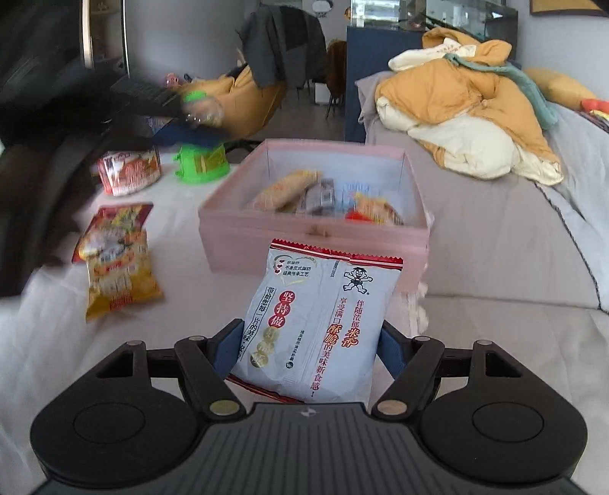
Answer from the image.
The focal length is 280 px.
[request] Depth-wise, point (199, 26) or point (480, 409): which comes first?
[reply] point (480, 409)
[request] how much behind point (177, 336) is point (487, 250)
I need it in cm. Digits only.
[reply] 21.2
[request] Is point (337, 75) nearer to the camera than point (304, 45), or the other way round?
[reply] point (304, 45)
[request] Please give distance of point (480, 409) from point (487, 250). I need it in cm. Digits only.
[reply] 45.4
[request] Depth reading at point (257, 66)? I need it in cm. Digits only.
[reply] 111.1
